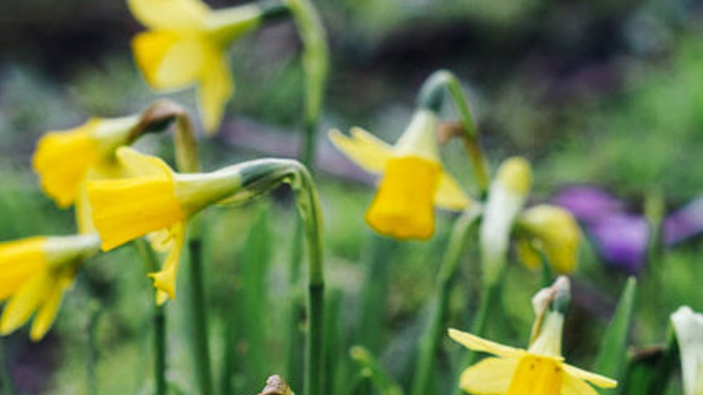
What's the range from the camera to the drooping daffodil at pixel (168, 203)? Answer in centimetres.
37.7

At what distance from the camera does point (405, 196) appear? Answer in centimetres.
42.2

How far are point (161, 183) and the drooping daffodil at pixel (168, 203) from each other? Answer in centimetres.
0.6

Is point (161, 183) further back in the scene than point (546, 230)? Return a boolean.
false

More than 20 cm between the camera and point (133, 189)? Return a boolean.
true

